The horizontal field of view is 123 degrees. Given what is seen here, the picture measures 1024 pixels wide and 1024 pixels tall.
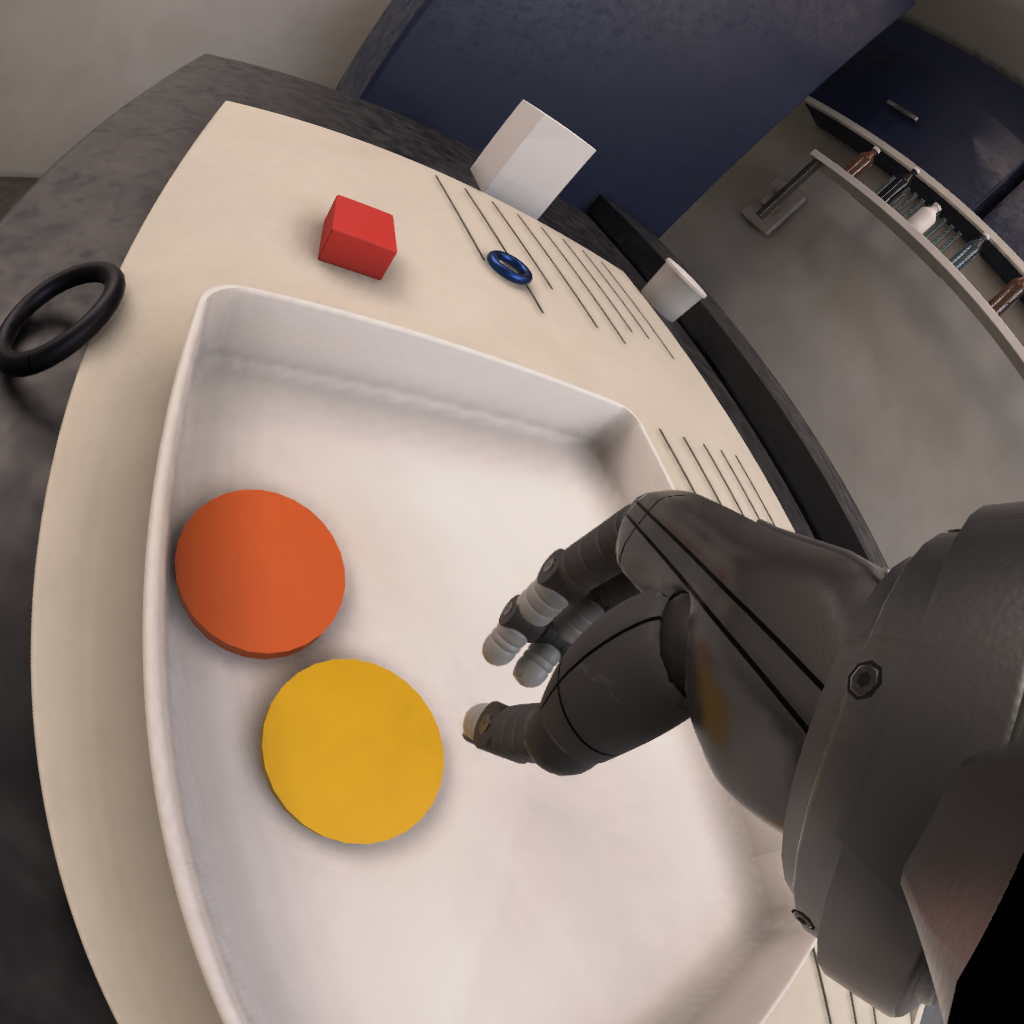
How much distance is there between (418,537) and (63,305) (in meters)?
0.272

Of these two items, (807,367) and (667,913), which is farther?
(807,367)

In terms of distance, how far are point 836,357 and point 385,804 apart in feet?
7.647

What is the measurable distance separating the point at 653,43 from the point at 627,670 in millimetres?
1743

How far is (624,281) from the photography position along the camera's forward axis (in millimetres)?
864

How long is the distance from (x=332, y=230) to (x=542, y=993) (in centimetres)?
45.5

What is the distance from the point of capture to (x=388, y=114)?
2.711 ft

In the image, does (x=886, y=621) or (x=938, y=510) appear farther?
(x=938, y=510)

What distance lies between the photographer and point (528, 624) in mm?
150

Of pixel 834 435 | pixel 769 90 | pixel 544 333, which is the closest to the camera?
pixel 544 333

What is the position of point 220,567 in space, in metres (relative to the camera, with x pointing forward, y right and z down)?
(0.149, -0.105, 0.020)

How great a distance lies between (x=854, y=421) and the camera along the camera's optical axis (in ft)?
5.508

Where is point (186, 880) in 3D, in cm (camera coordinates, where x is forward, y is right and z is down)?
(6.7, -7.4, 8.4)

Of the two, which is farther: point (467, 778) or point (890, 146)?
point (890, 146)

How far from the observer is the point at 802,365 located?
6.098ft

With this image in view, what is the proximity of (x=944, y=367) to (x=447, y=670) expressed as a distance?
2.256 meters

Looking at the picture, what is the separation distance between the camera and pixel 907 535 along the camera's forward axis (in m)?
1.491

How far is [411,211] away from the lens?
1.491ft

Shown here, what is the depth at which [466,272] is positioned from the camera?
0.436m

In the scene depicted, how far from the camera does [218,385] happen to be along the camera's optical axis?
195 millimetres

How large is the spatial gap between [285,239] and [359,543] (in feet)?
0.862

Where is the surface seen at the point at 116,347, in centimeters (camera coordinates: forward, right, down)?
(17.0, -19.7, -8.2)

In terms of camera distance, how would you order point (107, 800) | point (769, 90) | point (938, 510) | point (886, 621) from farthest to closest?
point (938, 510) → point (769, 90) → point (107, 800) → point (886, 621)
